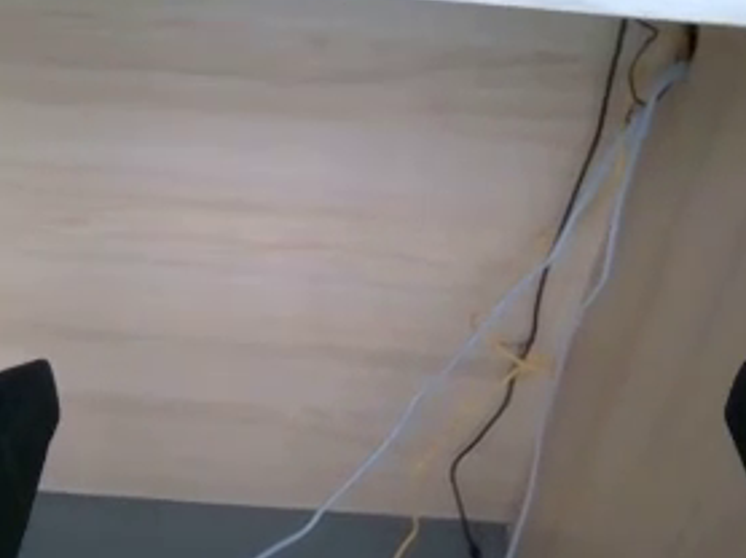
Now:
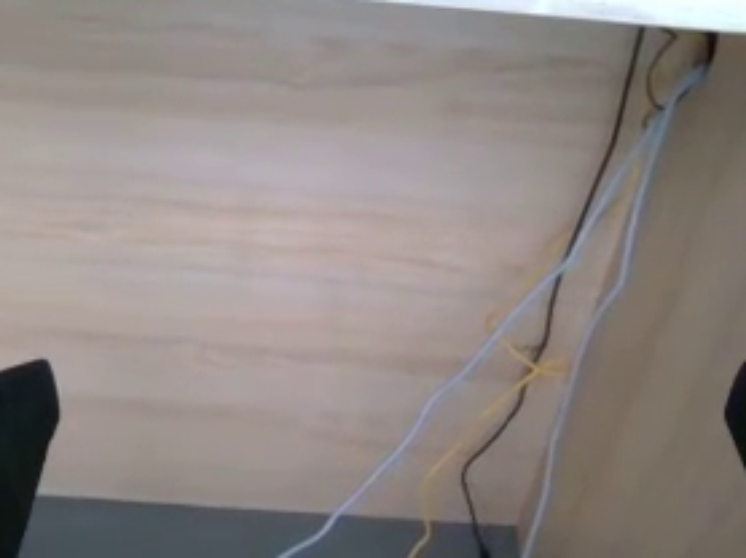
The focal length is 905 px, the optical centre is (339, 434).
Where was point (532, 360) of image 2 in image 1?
[519, 356]
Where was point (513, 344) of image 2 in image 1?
[499, 340]
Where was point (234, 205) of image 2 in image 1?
[221, 200]
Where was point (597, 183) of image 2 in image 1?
[581, 179]
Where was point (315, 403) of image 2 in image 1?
[303, 399]
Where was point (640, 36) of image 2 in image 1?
[622, 31]
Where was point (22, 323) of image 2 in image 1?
[12, 320]
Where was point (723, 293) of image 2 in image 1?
[702, 287]
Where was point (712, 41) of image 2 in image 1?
[693, 36]
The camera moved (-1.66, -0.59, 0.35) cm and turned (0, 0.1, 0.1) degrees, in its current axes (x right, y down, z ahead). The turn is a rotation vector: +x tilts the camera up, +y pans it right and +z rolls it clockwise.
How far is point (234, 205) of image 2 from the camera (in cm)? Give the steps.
Same point in image 1: (221, 200)
Lens distortion: small
Without the rotation = (221, 200) rotated by (0, -0.1, -0.1) degrees = (219, 200)
Parallax in x = 219 − 234 = -15 px
Pixels from centre = 219 − 339 = -120 px
Depth = (focal length × move right − pixels from centre × move ahead) ÷ parallax = (905 × (-1.66) − (-120) × 0.35) ÷ (-15) = (-1502.3 − (-42)) ÷ (-15) = -1460.3 ÷ (-15) = 97.4 cm
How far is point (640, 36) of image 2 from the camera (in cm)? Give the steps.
Same point in image 1: (622, 31)
Lens distortion: small
Without the rotation = (622, 31) rotated by (0, -0.1, -0.1) degrees = (620, 31)
Parallax in x = 620 − 640 = -20 px
Pixels from centre = 620 − 339 = 281 px
Depth = (focal length × move right − pixels from centre × move ahead) ÷ parallax = (905 × (-1.66) − 281 × 0.35) ÷ (-20) = (-1502.3 − 98.35) ÷ (-20) = -1600.65 ÷ (-20) = 80.0 cm
